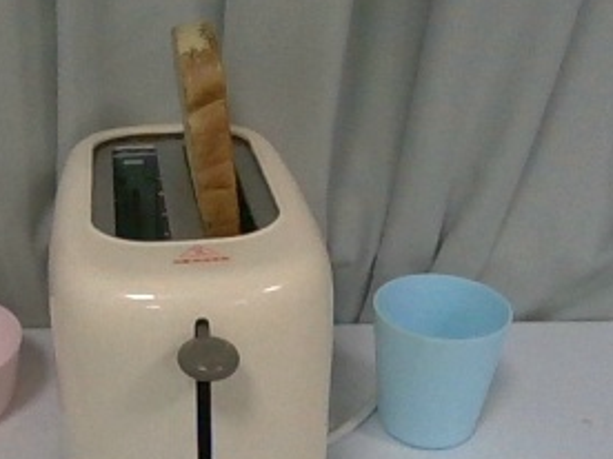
Next, the distance between point (67, 220) and point (529, 444). (Unit: cm) Digits only.

30.9

Determine whether point (67, 111) is positioned at a distance of less than 100 centimeters from the camera.

Yes

closer to camera: point (347, 185) or point (67, 220)?

point (67, 220)

